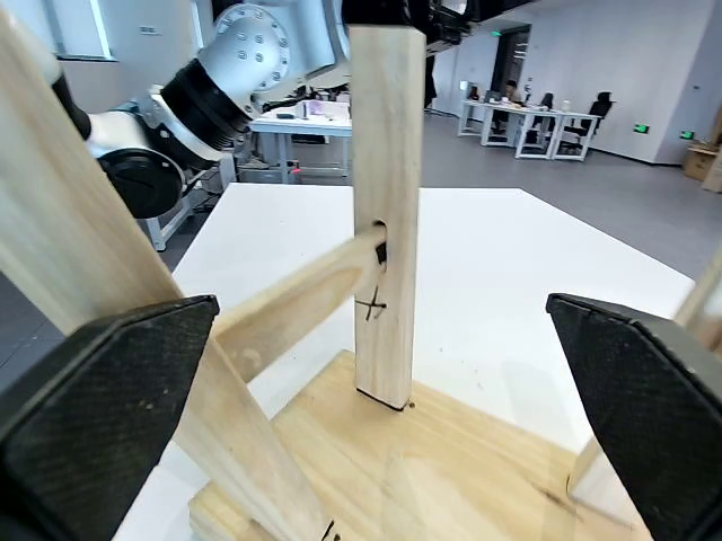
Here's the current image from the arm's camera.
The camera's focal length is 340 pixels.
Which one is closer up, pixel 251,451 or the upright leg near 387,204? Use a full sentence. Of pixel 251,451 and the upright leg near 387,204, the lower depth value goes to pixel 251,451.
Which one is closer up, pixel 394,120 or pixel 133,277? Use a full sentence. Of pixel 394,120 and pixel 133,277, the lower depth value goes to pixel 133,277.
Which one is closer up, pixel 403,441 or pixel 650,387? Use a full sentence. Of pixel 403,441 and pixel 650,387, the lower depth value goes to pixel 650,387.
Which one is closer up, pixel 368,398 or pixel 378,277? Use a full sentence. Of pixel 368,398 and pixel 378,277, the lower depth value goes to pixel 378,277.
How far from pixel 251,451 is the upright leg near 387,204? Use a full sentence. From the upright leg near 387,204 to pixel 251,451 it is 13.5 centimetres.
